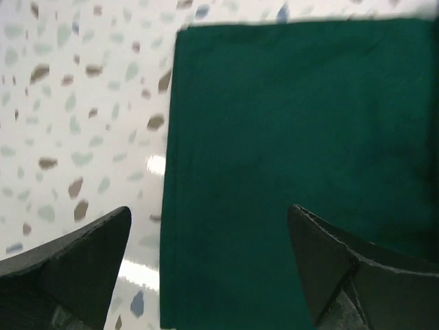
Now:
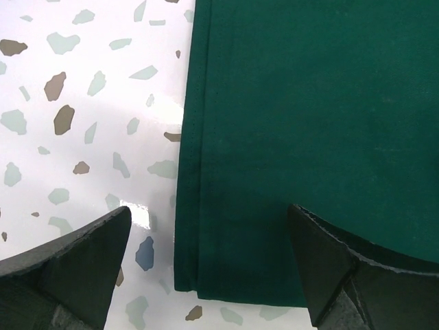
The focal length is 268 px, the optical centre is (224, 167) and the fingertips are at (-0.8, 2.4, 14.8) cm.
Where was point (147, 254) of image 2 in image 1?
[139, 304]
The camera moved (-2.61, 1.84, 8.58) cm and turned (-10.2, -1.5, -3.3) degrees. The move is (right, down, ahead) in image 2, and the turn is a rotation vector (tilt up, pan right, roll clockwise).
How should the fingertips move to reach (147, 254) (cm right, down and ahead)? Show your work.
In image 1: (139, 304)
Lens distortion: small, but the point shifts too little to triangulate reliably
Estimated depth ~ 17.0 cm
Right of the camera = (x - centre x) * depth / focal length = (147 - 224) * 17.0 / 268 = -4.9 cm
Down from the camera = (y - centre y) * depth / focal length = (254 - 167) * 17.0 / 268 = 5.5 cm
From the fingertips = (right, down, depth) - fingertips = (-4.9, 5.5, 17.0) - (-0.8, 2.4, 14.8) = (-4.1, 3.1, 2.2) cm
If I closed now, would that point be between the fingertips? no
